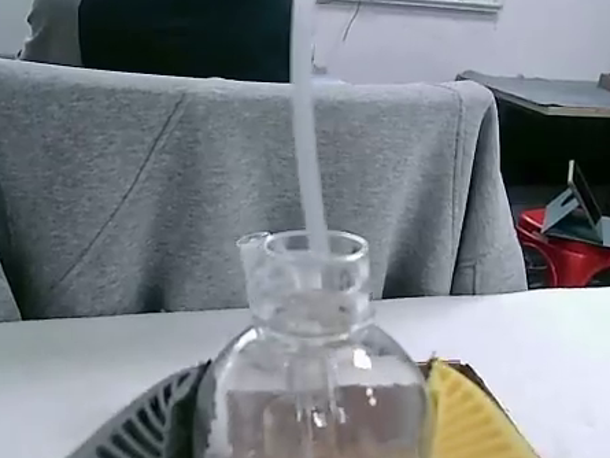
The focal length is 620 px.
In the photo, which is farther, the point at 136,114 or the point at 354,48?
the point at 354,48

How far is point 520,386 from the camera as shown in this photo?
43.5 cm

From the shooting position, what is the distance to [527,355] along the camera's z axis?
47.3 centimetres

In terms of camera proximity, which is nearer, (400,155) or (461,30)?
(400,155)

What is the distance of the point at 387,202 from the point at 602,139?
157.9 cm

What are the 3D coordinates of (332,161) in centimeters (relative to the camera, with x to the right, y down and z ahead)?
(2.2, -5.5, 50.2)

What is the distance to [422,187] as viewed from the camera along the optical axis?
1.787ft

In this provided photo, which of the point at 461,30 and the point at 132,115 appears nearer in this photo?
the point at 132,115

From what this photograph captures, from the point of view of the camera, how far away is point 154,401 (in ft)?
0.334

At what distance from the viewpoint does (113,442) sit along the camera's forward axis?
9.2 cm

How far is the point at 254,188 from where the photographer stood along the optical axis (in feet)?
1.631

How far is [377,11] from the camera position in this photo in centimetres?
223.9

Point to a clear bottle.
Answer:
(311, 439)

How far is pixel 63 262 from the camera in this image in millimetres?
497

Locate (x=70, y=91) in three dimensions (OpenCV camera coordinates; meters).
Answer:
(-0.168, -0.098, 0.443)

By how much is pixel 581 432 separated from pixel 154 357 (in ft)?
0.972

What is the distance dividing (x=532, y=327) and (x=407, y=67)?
6.361ft

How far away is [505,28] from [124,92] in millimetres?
2140
